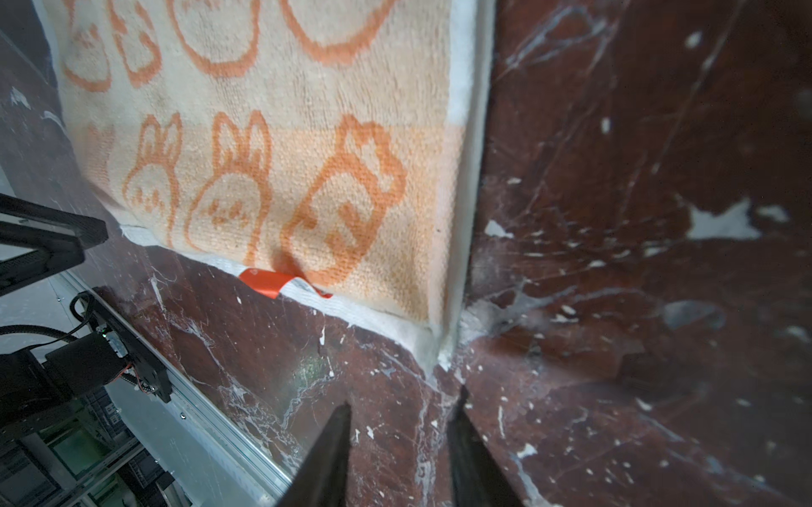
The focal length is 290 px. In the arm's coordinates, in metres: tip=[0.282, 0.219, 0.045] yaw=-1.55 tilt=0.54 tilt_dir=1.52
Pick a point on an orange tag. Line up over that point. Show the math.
Orange tag: pixel (267, 282)
Where the gripper would land: (426, 362)
Gap right in the image ~ -0.074 m
Gap up in the image ~ 0.021 m
Image right, in the arm's axes = (cos(yaw), sin(yaw)) = (cos(-1.55), sin(-1.55)) = (0.021, -1.000)
Image up, in the arm's axes = (-sin(yaw), cos(yaw)) = (1.000, 0.021)
Move = gap right * image right + gap up * image up = -0.074 * (0.021, -1.000) + 0.021 * (1.000, 0.021) = (0.019, 0.074) m
Goal = tip + move = (0.282, 0.219) + (0.019, 0.074) = (0.301, 0.293) m
Length of the move = sqrt(0.019**2 + 0.074**2) = 0.076 m
Lined up to begin with (within 0.02 m)? 0.076 >= 0.02, so no
